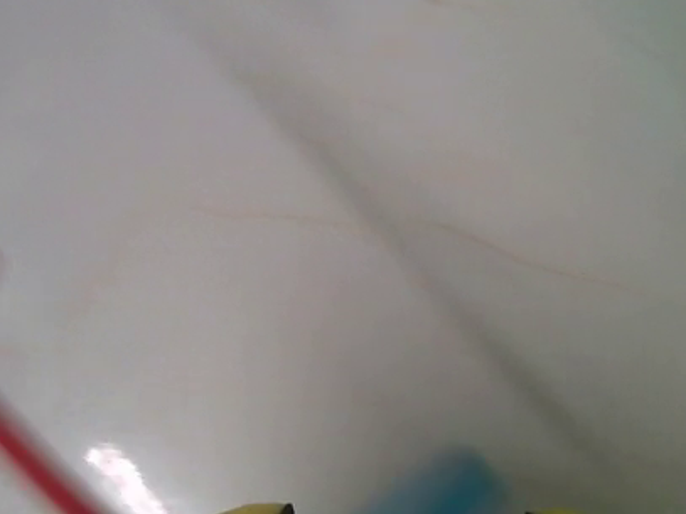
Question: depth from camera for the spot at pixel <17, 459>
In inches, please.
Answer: 5.2 in

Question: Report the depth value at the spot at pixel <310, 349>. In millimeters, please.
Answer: 121 mm

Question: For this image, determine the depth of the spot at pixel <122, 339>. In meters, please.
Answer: 0.132 m

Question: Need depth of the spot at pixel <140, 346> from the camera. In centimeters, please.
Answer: 13.1 cm

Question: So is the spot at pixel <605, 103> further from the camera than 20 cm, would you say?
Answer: no

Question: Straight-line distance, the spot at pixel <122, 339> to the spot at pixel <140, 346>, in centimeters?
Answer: 0.4 cm

